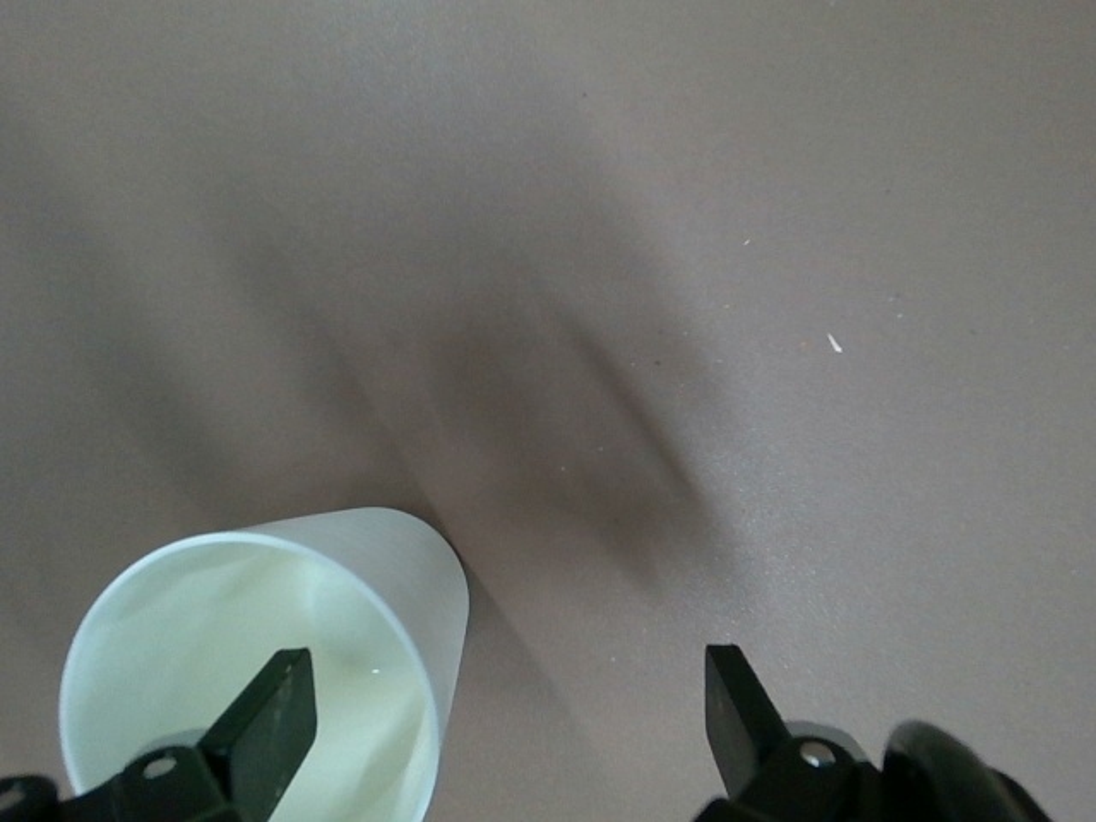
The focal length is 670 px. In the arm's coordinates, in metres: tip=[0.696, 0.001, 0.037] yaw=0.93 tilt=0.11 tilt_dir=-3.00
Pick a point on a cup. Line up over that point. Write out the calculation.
Cup: at (360, 586)
Where the gripper would land: (524, 606)
Error right in the picture ≈ -0.021 m
Error up in the picture ≈ 0.031 m
Picture right, in the arm's axes = (cos(yaw), sin(yaw)) = (cos(0.93), sin(0.93)) = (0.598, 0.802)
Picture up, in the arm's axes = (-sin(yaw), cos(yaw)) = (-0.802, 0.598)
Move = error right · picture right + error up · picture up = -0.021 · (0.598, 0.802) + 0.031 · (-0.802, 0.598) = (-0.037, 0.002) m
Target = tip + move = (0.696, 0.001) + (-0.037, 0.002) = (0.659, 0.003) m
Length of the move = √((-0.037)² + 0.002²) = 0.037 m
Lined up to begin with (within 0.02 m)? 0.037 ≥ 0.02, so no
